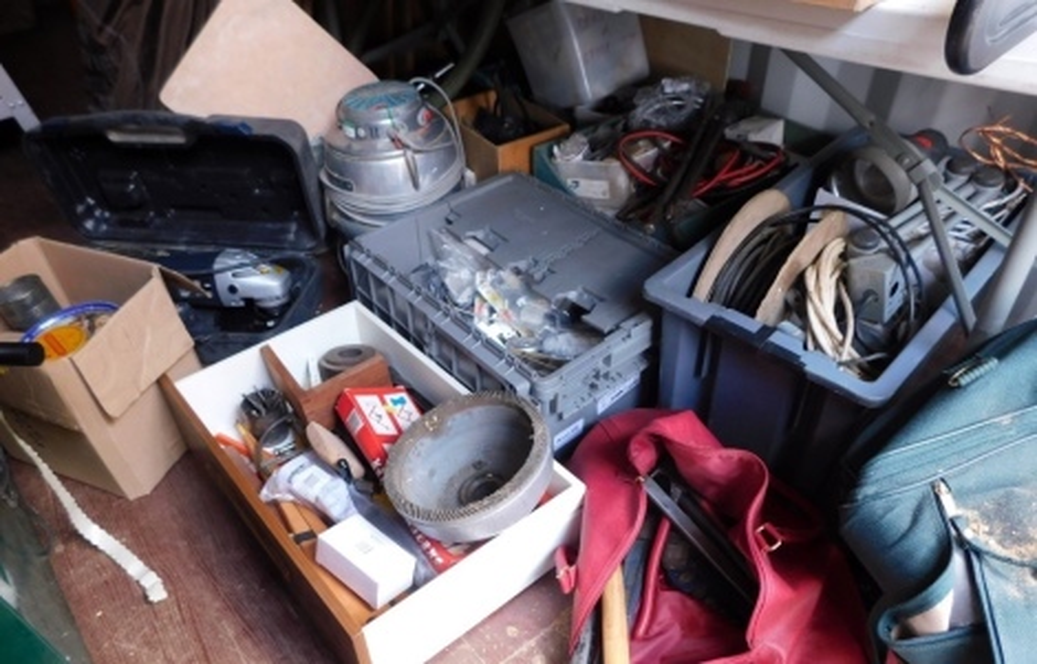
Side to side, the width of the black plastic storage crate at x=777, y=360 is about 0.43 meters.
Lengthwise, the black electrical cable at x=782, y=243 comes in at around 0.29 meters.
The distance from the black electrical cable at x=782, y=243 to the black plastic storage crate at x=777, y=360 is 0.23 meters.
